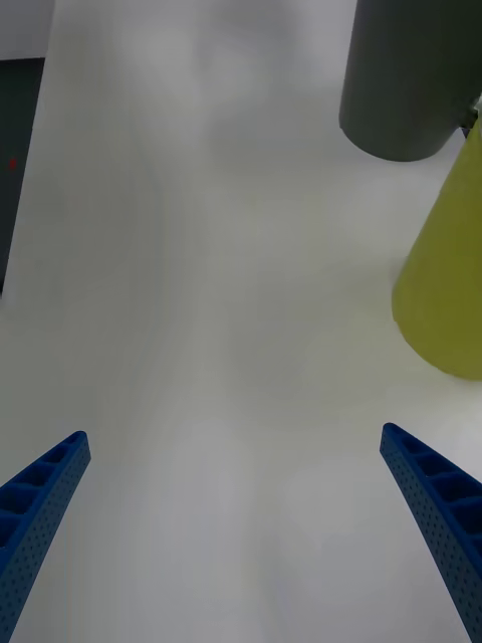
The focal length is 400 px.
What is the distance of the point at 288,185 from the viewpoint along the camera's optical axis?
20.84 inches

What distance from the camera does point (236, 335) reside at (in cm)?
43.2

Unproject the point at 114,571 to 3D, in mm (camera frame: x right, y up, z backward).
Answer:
(-103, -209, -330)

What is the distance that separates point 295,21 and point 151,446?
0.76 meters

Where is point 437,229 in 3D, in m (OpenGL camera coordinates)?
(0.163, 0.077, -0.319)

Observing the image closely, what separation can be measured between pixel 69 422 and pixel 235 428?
16.1 cm

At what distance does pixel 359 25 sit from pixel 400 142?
145 mm

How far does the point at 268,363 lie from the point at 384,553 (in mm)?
203

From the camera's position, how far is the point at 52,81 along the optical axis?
59.9 centimetres

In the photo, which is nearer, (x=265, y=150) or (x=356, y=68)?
(x=356, y=68)

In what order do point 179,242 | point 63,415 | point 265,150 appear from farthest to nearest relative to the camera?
point 265,150 → point 179,242 → point 63,415

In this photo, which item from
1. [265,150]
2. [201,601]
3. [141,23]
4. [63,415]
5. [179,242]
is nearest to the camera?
[201,601]

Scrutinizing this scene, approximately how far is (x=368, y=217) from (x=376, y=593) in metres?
0.41

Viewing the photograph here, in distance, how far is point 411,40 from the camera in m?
0.40

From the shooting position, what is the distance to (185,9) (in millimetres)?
687

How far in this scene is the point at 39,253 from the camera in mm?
464

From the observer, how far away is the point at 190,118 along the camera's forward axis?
0.57 meters

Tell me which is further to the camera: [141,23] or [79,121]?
[141,23]

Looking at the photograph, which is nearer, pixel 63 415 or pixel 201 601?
pixel 201 601

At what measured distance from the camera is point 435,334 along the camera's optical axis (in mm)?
382

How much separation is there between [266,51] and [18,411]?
2.167 feet

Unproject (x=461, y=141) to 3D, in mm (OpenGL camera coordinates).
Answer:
(329, 269, -571)

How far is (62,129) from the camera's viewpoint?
0.56 meters
